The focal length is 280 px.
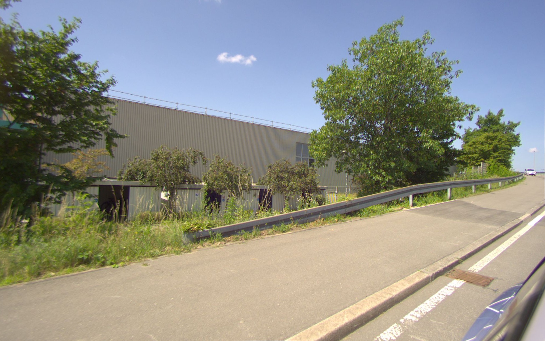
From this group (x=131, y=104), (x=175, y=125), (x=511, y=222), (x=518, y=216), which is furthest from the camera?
(x=175, y=125)

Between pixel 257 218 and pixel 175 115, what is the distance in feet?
45.9

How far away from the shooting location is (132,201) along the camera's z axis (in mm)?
16910

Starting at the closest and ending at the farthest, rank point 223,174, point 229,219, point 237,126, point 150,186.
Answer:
point 223,174 < point 150,186 < point 229,219 < point 237,126

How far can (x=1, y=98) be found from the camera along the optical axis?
19.7ft

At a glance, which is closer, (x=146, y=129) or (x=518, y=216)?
(x=518, y=216)

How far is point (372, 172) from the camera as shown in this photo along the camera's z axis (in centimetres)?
1673

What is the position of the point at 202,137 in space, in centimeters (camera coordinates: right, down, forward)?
(-703, -298, 2979)

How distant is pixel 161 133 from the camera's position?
27.2 meters

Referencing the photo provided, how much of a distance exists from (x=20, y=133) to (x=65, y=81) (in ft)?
5.62

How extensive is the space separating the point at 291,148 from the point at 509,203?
91.4 ft

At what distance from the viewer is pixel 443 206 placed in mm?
9334

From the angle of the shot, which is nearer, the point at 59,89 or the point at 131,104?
the point at 59,89

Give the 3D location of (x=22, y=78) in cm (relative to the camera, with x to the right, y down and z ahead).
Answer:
(-559, -193, 639)

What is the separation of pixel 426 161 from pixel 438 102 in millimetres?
5366

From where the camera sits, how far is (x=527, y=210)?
31.1 feet

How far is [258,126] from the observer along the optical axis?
34271 millimetres

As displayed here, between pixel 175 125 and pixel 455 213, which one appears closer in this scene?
pixel 455 213

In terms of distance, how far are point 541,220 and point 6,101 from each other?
13984mm

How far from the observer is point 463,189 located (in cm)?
1474

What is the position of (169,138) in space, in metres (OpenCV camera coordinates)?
(-9.78, -2.75, 27.69)

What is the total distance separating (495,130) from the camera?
44001 millimetres

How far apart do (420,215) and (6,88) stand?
10751 millimetres
